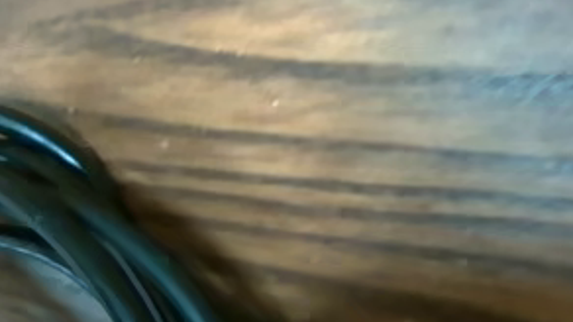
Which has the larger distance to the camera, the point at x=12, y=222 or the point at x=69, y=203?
The point at x=12, y=222 is deeper.
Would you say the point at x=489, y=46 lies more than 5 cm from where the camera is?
Yep
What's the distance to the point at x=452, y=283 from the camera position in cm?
Maybe 8.2 cm.
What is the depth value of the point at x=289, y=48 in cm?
I'd estimate 8.7 cm.
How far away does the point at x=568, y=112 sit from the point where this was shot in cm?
Its depth is about 7.1 cm.
